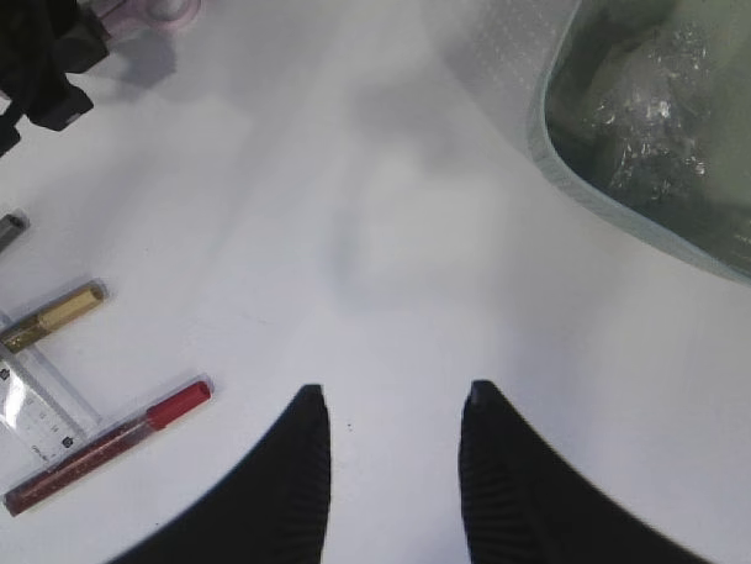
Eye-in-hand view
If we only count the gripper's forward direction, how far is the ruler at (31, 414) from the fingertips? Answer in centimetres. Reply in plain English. The remaining forward travel before the fingers are even with the ruler at (31, 414) is 18.5cm.
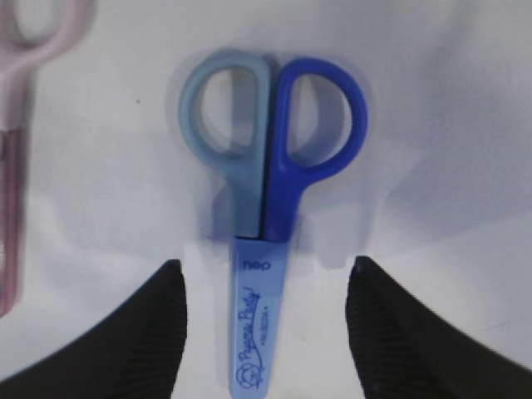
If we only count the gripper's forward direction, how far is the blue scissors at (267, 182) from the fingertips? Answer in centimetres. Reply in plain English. The remaining forward travel before the fingers are even with the blue scissors at (267, 182) is 1.3cm.
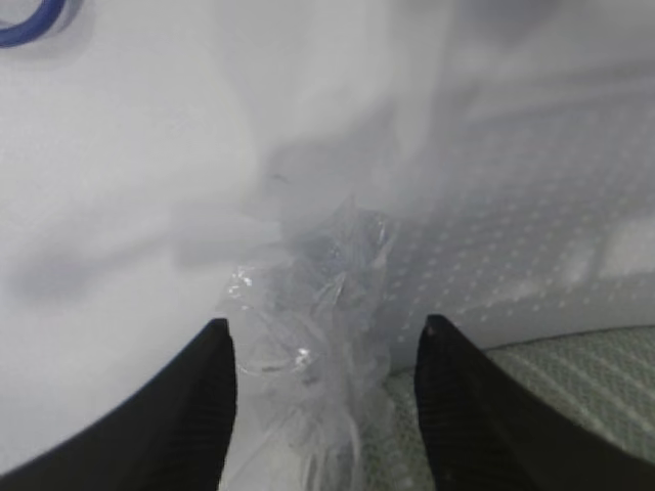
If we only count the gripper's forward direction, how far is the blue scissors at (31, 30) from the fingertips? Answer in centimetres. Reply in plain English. The remaining forward travel before the fingers are even with the blue scissors at (31, 30) is 3.4cm.
